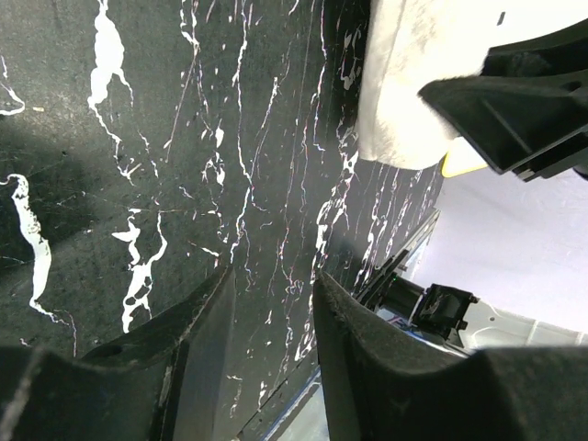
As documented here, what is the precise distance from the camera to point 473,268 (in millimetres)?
898

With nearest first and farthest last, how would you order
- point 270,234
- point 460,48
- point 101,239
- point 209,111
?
point 101,239 → point 209,111 → point 460,48 → point 270,234

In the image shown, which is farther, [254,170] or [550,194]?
[550,194]

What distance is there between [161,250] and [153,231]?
13 mm

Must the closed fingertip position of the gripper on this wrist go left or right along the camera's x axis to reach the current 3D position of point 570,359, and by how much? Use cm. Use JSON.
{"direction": "right", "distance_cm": 3.1}

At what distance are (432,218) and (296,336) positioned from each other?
56.5 cm

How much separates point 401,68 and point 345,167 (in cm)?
11.5

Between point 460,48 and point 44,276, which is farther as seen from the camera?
point 460,48

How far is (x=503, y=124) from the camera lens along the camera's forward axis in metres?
0.26

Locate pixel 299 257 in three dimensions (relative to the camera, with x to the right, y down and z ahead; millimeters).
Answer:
(5, 31, 334)

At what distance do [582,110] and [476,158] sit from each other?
0.40 m

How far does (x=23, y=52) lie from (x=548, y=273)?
93.4 centimetres

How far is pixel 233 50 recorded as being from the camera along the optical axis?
17.4cm

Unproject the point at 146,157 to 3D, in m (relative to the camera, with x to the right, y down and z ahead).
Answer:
(-0.059, -0.025, 0.157)

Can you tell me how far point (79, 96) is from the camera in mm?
124

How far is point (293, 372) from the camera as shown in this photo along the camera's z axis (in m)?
0.45

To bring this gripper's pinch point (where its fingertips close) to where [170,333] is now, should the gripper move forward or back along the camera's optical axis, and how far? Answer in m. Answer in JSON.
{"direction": "back", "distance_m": 0.066}

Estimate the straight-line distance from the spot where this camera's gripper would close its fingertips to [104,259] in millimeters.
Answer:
69

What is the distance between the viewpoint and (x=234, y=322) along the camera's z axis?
0.28 m

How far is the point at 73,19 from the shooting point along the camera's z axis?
11.4 centimetres

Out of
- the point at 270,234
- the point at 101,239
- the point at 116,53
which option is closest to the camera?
the point at 116,53

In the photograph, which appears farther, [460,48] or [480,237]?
[480,237]

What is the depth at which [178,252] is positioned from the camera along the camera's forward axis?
0.643ft

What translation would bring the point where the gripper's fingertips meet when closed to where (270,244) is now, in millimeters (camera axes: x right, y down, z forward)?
(-8, -3, 129)

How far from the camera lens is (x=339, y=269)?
442 millimetres

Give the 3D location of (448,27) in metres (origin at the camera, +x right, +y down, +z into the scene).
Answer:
(0.083, -0.104, 0.216)

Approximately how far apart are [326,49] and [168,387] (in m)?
0.22
